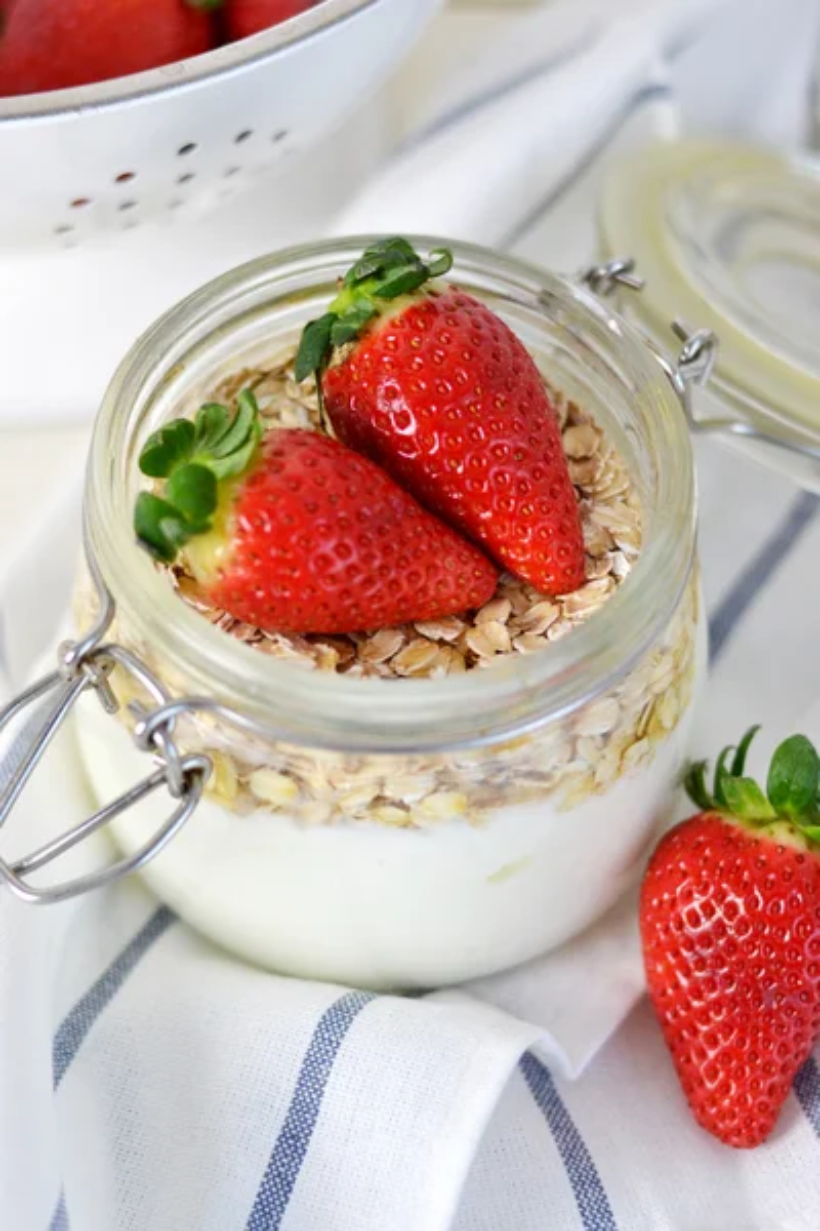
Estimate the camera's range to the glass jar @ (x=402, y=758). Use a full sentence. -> From the viewpoint of this photo, the glass jar @ (x=402, y=758) is 362 millimetres away.
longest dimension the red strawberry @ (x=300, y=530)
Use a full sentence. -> The length of the red strawberry @ (x=300, y=530) is about 57 millimetres.
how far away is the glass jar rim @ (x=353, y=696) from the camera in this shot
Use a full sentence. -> From the lens, the glass jar rim @ (x=353, y=696) is about 354 millimetres away.
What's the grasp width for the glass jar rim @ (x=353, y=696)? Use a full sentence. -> The width across the glass jar rim @ (x=353, y=696) works out to 93 millimetres.
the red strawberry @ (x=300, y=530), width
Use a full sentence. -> A gripper closing on the red strawberry @ (x=300, y=530) needs an opening of about 31 millimetres.
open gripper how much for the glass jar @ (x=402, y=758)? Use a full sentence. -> The glass jar @ (x=402, y=758) has a width of 99 millimetres.
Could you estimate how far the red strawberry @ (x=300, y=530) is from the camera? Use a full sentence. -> From where the picture was taken, the red strawberry @ (x=300, y=530) is about 363 millimetres away.
